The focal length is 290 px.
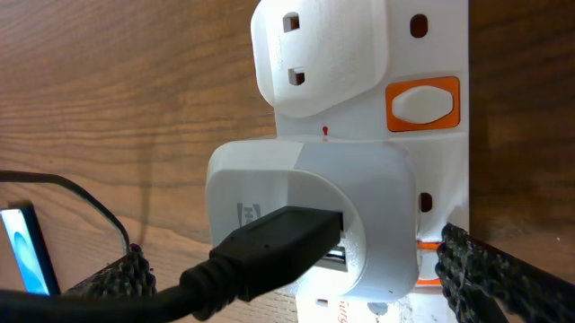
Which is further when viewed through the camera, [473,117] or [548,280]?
[473,117]

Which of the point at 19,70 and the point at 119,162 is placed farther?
the point at 19,70

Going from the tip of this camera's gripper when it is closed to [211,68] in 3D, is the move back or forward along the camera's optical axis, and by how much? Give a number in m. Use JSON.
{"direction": "forward", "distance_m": 0.061}

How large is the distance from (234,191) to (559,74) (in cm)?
10.6

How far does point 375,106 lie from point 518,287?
5.8 centimetres

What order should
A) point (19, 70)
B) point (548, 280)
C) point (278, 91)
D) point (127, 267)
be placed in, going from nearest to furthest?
point (548, 280)
point (127, 267)
point (278, 91)
point (19, 70)

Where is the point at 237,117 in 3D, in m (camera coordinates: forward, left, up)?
(0.154, 0.025, 0.023)

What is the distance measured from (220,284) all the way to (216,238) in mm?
51

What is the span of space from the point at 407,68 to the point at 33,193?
0.38 m

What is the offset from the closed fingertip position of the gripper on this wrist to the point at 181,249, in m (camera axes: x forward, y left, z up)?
(0.106, 0.071, -0.027)

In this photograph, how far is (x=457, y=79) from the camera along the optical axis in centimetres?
8.5

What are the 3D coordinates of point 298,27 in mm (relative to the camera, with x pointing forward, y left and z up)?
(102, -5, 47)

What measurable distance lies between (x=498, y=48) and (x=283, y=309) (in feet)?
0.52

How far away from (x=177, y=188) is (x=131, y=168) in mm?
47

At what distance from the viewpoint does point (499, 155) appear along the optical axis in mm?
101

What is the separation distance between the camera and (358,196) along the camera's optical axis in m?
0.07

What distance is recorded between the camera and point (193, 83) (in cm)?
16.4

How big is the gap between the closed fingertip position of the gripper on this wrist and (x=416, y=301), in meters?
0.05

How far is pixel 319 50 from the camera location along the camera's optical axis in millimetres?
96

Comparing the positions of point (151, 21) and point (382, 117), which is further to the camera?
point (151, 21)

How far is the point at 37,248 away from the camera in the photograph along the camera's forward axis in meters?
0.31

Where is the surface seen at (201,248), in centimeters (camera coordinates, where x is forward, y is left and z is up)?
(18.9, 5.4, -5.7)

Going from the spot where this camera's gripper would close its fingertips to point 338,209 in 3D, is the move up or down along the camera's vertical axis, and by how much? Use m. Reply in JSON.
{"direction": "up", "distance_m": 0.023}

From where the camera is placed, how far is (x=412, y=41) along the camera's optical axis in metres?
0.09

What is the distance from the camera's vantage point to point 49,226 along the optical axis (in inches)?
11.83

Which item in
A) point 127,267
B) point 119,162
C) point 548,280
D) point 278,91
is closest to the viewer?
point 548,280

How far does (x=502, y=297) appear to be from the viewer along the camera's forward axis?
0.209ft
